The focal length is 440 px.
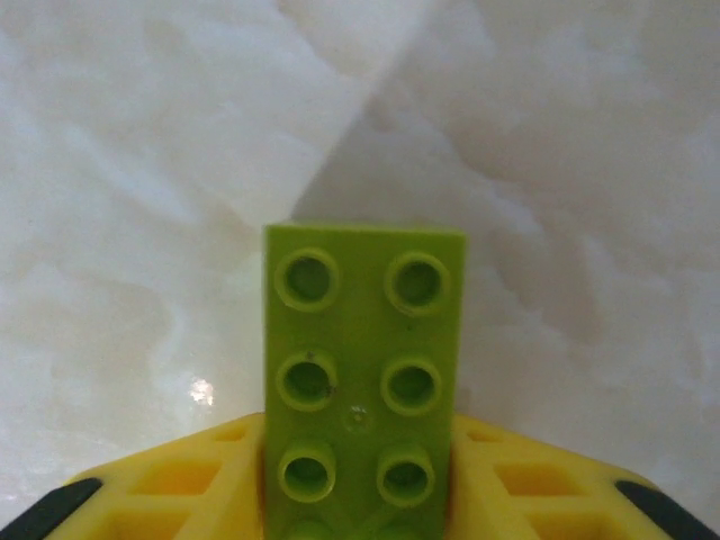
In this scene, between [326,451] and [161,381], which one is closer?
[326,451]

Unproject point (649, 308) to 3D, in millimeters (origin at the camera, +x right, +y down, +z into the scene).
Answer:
(59, 7, 87)

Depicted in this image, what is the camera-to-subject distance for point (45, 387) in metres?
0.096

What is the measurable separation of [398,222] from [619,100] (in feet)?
0.151

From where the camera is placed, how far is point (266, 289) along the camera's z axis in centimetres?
7.1

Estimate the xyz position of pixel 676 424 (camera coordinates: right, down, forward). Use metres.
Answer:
(0.068, 0.032, 0.091)

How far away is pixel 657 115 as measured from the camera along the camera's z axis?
3.19 inches

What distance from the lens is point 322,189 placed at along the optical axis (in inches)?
3.39

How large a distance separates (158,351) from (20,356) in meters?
0.031

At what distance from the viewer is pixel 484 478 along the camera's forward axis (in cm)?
6.5

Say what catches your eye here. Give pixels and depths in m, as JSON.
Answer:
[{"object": "lime green lego", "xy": [362, 371], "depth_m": 0.072}]

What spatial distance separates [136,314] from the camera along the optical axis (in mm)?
92

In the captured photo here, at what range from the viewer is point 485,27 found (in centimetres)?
8.0

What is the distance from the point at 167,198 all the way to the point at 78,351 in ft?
0.128

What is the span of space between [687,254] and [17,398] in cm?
14.3

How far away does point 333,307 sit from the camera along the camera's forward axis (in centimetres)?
7.0

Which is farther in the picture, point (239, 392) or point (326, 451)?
point (239, 392)
